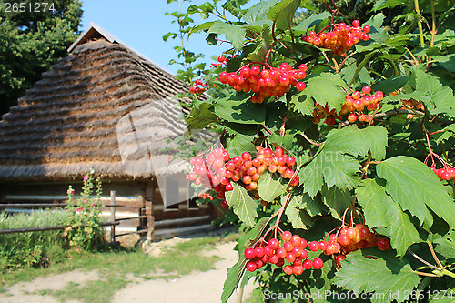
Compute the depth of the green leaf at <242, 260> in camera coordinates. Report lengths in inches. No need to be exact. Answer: Close to 20 in.
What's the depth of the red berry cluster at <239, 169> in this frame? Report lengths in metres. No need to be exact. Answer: About 0.50 m from the camera.
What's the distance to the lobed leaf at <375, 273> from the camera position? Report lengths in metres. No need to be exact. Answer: It's about 0.49 m away.
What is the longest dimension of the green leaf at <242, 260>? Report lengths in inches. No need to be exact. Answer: It comes to about 4 in.
